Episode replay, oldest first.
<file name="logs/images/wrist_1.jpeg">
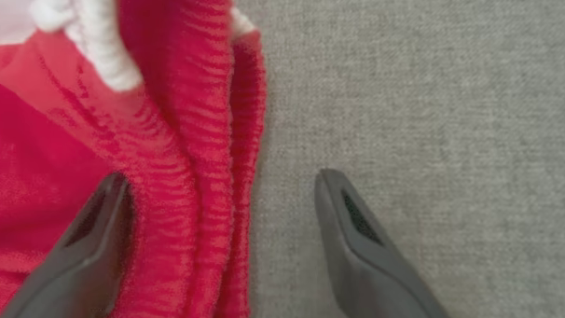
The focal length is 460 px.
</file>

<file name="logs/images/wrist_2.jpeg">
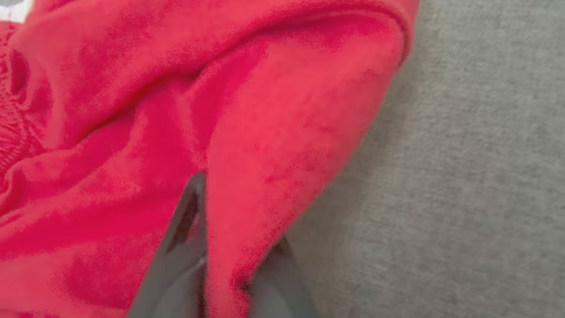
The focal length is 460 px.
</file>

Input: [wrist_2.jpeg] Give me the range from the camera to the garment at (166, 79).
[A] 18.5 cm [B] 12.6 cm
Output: [B] 12.6 cm
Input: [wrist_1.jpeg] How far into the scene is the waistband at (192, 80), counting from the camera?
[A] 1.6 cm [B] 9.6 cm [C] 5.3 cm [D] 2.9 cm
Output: [B] 9.6 cm
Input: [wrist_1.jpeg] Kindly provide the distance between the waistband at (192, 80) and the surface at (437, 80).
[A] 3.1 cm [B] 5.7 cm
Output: [B] 5.7 cm
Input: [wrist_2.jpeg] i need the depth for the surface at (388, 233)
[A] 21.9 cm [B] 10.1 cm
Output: [B] 10.1 cm
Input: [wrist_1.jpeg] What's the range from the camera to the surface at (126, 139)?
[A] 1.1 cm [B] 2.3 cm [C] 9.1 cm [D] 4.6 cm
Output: [C] 9.1 cm
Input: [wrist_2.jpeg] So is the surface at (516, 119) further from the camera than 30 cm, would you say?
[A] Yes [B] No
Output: [B] No
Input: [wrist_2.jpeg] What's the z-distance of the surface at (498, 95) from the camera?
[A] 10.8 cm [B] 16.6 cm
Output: [A] 10.8 cm
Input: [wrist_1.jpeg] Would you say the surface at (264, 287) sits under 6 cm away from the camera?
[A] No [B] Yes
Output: [A] No
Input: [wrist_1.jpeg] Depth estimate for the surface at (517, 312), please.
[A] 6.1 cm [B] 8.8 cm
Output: [B] 8.8 cm
